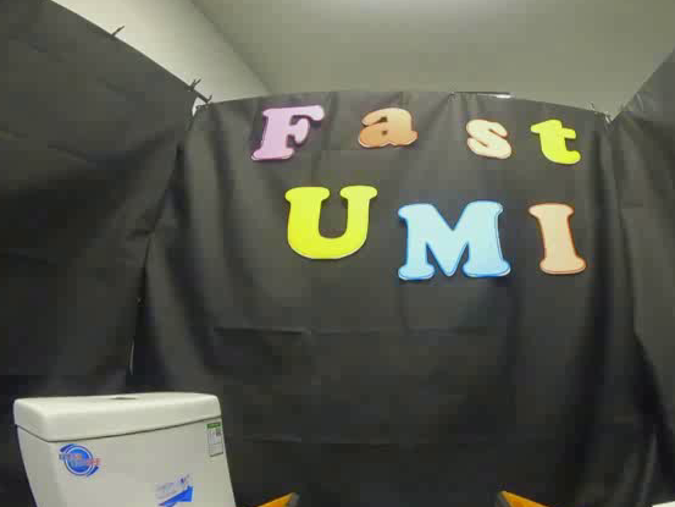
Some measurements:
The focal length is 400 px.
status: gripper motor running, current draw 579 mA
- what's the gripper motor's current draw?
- 579 mA
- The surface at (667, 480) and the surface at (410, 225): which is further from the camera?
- The surface at (410, 225).
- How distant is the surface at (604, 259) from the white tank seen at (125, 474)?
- Approx. 155 centimetres.
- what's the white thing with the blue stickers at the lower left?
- looks like a toilet tank
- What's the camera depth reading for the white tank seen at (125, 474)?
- Approx. 39 centimetres.
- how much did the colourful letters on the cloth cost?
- can't tell from the photo
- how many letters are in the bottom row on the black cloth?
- there are three letters in the bottom row.
